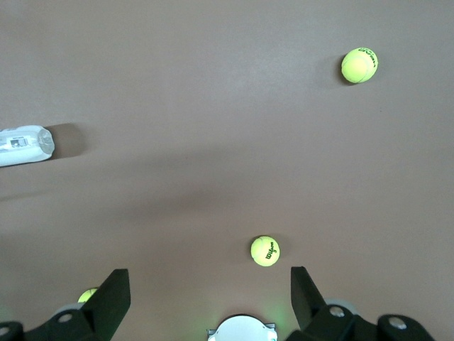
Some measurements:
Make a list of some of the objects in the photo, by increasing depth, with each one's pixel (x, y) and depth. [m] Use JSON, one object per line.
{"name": "yellow tennis ball", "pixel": [360, 65], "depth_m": 0.531}
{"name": "white plastic bottle", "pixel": [30, 143], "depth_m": 0.555}
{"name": "yellow tennis ball", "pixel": [264, 250], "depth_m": 0.629}

